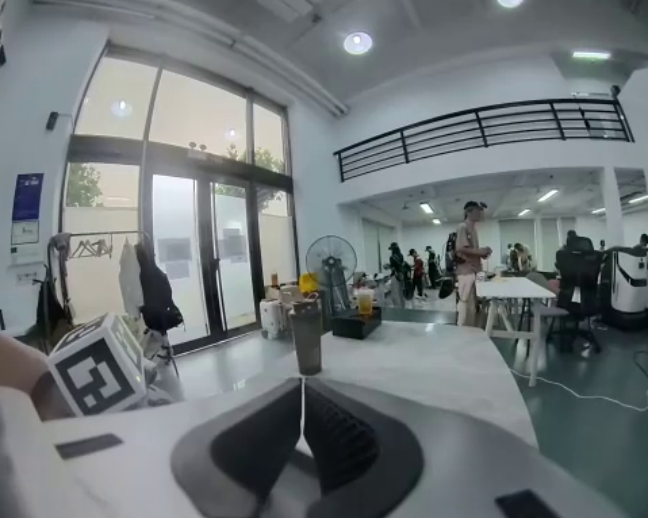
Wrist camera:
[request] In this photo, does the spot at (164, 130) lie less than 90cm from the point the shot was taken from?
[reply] no
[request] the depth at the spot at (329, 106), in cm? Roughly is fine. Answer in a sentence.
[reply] The depth of the spot at (329, 106) is 438cm.
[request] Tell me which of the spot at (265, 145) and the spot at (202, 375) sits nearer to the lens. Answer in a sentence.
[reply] Of the spot at (265, 145) and the spot at (202, 375), the camera is closer to the spot at (202, 375).
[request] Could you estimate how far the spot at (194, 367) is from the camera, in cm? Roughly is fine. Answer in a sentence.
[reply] The estimated depth of the spot at (194, 367) from the camera is 190cm.
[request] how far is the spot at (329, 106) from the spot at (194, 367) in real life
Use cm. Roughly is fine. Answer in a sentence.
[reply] The estimated distance from the spot at (329, 106) to the spot at (194, 367) is 578cm.
